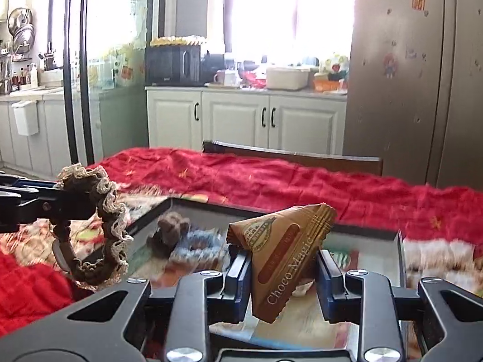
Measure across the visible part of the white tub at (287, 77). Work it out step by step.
Real size ≈ 26.0 cm
Opposite edges: (266, 78), (309, 79)
Size in pixels = sqrt((309 - 266)^2 + (79 - 78)^2) = 43 px
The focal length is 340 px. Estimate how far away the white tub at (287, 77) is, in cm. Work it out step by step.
Depth = focal length * real size / size in pixels = 340 * 26.0 / 43 = 205.6 cm
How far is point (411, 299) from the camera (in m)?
0.086
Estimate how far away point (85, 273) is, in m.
0.181
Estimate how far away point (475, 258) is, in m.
0.394
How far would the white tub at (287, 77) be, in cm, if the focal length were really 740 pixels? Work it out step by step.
Depth = focal length * real size / size in pixels = 740 * 26.0 / 43 = 447.4 cm
